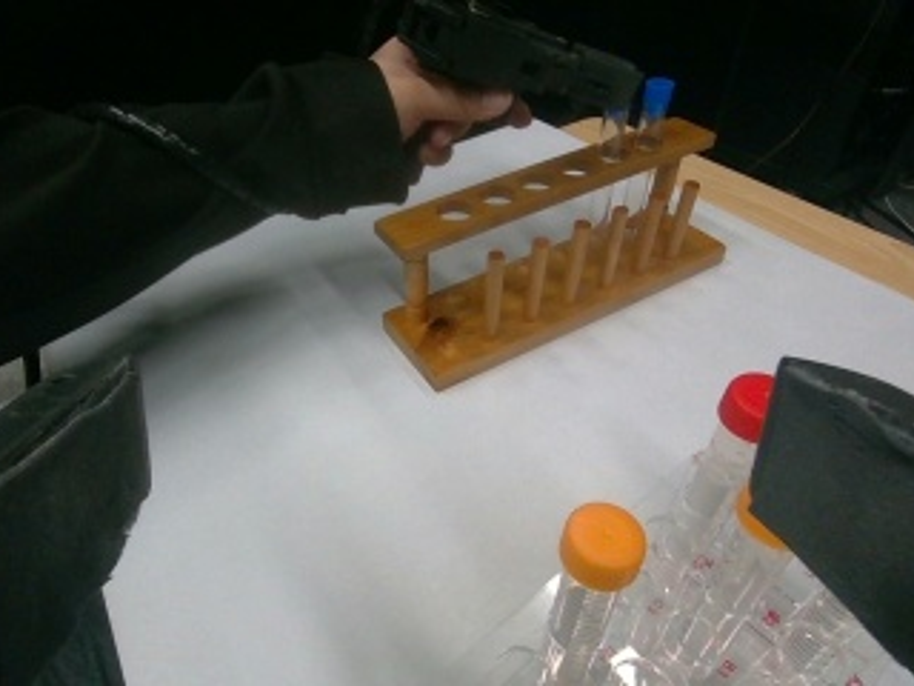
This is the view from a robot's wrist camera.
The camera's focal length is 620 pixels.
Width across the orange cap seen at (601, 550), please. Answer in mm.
21
